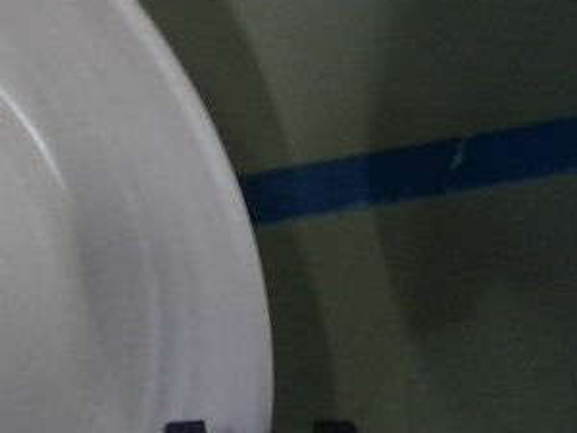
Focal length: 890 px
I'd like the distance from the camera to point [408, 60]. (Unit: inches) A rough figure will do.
Maybe 6 inches.
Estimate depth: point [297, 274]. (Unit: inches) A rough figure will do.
That's 7 inches.
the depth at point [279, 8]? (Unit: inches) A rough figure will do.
Estimated at 6 inches.
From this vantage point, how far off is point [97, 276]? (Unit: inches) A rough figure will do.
The camera is 6 inches from point [97, 276].
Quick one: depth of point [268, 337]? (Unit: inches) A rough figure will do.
About 6 inches.
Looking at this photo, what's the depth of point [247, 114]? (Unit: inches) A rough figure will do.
It's roughly 6 inches from the lens.
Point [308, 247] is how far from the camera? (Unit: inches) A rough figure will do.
That's 7 inches.
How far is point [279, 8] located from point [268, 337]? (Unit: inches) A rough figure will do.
About 2 inches apart.
